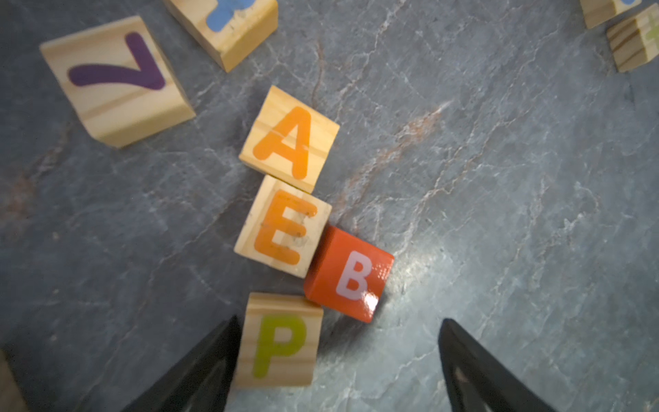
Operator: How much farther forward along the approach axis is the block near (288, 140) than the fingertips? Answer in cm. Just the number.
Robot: 3
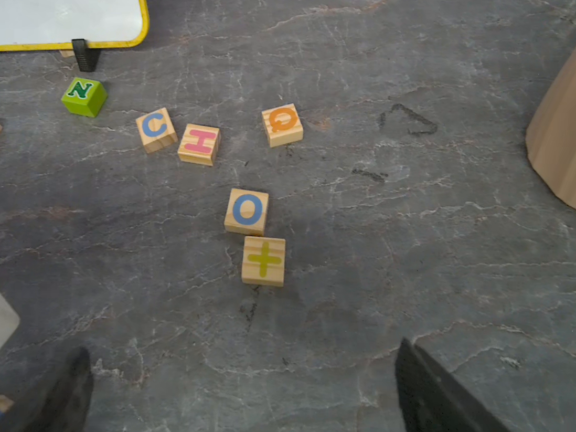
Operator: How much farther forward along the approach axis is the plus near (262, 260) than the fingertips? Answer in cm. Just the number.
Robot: 14
